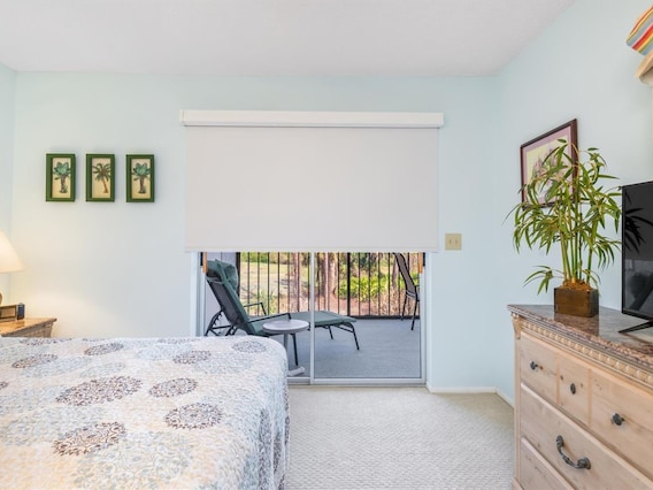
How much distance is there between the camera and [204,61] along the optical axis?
8.84 feet

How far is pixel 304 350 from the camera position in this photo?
11.3 ft

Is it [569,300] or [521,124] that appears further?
[521,124]

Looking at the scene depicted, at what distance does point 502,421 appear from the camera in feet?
7.92

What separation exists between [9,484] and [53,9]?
2450 millimetres

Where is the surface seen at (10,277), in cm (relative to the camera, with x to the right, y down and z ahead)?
(-243, 25, 289)

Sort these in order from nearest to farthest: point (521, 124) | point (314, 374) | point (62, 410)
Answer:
point (62, 410), point (521, 124), point (314, 374)

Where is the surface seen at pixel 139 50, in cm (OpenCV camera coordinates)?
(-128, -134, 254)

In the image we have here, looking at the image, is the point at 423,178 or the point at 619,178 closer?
the point at 619,178

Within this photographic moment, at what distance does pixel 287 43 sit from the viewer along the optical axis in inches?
95.4

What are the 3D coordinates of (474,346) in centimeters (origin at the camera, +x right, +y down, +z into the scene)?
(119, 82, 290)

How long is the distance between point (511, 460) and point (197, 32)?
3129 millimetres

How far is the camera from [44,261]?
9.48 ft

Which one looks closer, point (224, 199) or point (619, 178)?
point (619, 178)

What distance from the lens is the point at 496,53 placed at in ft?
8.24

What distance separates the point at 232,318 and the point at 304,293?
63 centimetres

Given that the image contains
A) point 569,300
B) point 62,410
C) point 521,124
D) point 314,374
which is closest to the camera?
point 62,410

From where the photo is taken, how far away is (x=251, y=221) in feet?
9.37

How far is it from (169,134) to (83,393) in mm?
2185

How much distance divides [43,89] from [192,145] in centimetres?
124

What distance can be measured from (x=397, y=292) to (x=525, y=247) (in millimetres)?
1347

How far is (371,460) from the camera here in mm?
2000

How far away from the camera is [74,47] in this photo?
252cm
